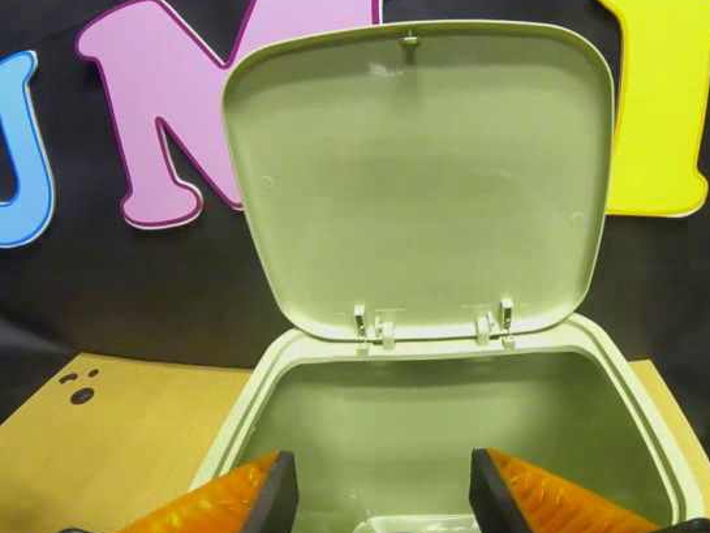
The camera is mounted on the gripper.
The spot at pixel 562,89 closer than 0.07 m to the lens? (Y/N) N
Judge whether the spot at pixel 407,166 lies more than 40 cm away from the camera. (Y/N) N
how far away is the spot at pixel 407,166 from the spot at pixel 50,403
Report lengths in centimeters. 81.6 cm
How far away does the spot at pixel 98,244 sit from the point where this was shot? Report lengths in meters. 0.482 m
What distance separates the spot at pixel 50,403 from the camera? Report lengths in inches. 23.8 in
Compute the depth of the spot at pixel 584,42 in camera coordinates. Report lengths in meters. 0.140 m
